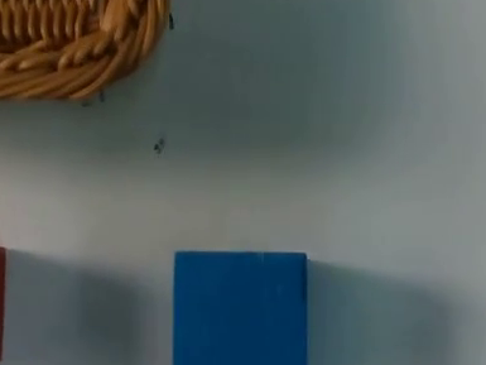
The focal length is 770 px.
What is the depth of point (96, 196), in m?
0.335
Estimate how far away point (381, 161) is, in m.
0.328
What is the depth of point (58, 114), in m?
0.339
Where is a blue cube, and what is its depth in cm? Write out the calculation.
Pixel: (241, 318)
Opposite edges: (174, 320), (307, 322)
Size in the image = √((307 - 174)² + (322 - 320)²) = 133 px
True size ≈ 4.9 cm
Depth = focal length × true size / size in the image = 770 × 4.9 / 133 = 28.4 cm
